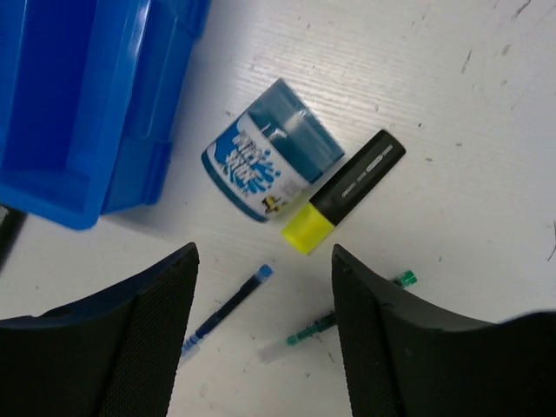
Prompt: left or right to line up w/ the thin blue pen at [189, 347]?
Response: left

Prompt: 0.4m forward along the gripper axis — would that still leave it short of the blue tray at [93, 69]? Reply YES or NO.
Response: NO.

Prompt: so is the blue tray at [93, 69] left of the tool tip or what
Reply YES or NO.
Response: YES.

